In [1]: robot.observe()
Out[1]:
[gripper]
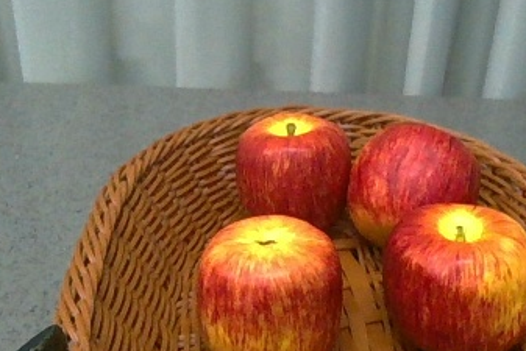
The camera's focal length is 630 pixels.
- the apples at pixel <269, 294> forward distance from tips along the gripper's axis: 12.1 centimetres.
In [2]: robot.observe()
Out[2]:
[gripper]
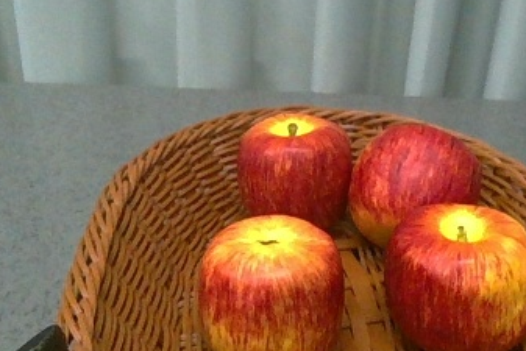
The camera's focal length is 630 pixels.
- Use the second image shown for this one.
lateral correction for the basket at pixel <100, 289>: Left.
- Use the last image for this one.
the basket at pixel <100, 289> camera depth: 25.7 centimetres.
